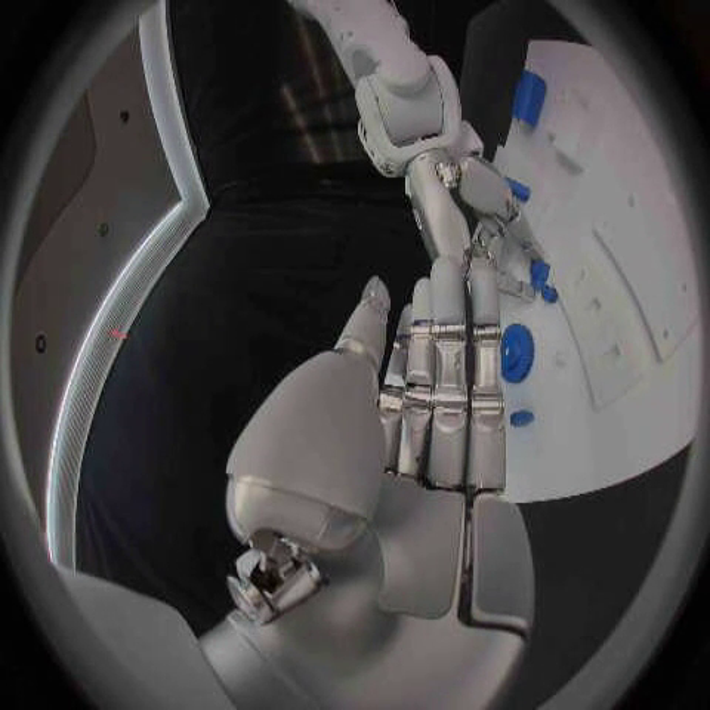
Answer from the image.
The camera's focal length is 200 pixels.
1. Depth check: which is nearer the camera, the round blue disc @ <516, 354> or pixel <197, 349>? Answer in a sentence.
Measured from the camera, the closer of the round blue disc @ <516, 354> and pixel <197, 349> is the round blue disc @ <516, 354>.
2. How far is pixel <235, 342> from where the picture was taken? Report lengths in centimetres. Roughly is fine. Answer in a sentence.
Pixel <235, 342> appears at a camera distance of 82cm.
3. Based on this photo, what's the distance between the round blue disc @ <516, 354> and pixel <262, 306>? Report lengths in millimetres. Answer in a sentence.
The distance from the round blue disc @ <516, 354> to pixel <262, 306> is 977mm.
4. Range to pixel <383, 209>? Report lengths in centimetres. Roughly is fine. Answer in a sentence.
Pixel <383, 209> has a depth from the camera of 120cm.
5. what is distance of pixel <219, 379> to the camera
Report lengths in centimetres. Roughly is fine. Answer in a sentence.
The camera sees pixel <219, 379> at a depth of 74cm.
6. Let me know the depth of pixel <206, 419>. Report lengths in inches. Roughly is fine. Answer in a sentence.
Seen from the camera, pixel <206, 419> lies at a depth of 26in.
